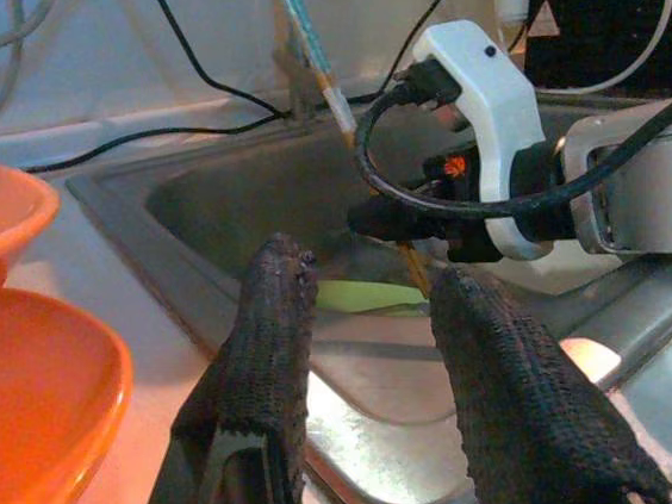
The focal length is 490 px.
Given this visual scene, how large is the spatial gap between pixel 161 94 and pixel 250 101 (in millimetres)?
97

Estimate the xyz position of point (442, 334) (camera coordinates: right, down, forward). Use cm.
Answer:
(2.1, 1.6, 9.5)

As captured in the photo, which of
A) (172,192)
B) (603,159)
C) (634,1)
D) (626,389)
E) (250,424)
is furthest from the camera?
(634,1)

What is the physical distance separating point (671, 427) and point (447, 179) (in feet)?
0.45

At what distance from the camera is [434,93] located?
0.687ft

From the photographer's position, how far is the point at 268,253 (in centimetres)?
9.7

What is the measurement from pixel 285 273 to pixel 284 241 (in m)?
0.01

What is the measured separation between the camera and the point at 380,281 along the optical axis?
538 mm

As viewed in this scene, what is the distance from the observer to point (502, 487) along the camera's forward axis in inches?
2.63

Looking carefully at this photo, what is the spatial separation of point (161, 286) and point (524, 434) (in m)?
0.19

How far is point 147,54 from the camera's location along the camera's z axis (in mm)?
474

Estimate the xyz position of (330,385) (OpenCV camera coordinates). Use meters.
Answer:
(-0.002, 0.042, 0.150)

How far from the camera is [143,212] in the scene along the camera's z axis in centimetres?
31.8

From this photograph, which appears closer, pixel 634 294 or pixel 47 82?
pixel 634 294

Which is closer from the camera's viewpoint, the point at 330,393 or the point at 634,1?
the point at 330,393

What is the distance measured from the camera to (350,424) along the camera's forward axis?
0.444ft

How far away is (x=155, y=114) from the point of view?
49.0cm

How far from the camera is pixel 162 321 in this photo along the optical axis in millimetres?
202

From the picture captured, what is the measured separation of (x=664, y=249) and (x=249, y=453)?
188 millimetres

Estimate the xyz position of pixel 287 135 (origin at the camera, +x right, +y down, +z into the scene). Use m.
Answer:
(-0.050, -0.119, 0.498)

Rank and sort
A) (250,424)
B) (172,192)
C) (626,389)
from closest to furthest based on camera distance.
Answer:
1. (250,424)
2. (626,389)
3. (172,192)

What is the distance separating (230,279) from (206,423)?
0.17 meters

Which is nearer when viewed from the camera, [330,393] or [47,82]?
[330,393]
